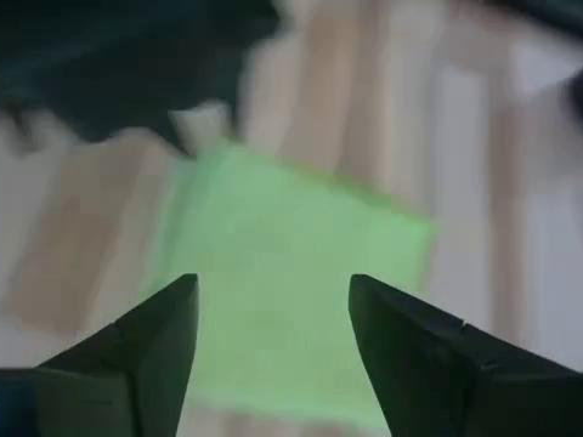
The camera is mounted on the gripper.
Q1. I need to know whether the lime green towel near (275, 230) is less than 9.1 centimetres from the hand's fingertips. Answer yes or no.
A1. No.

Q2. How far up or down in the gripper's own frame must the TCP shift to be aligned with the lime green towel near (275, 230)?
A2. Down 4.1 centimetres.

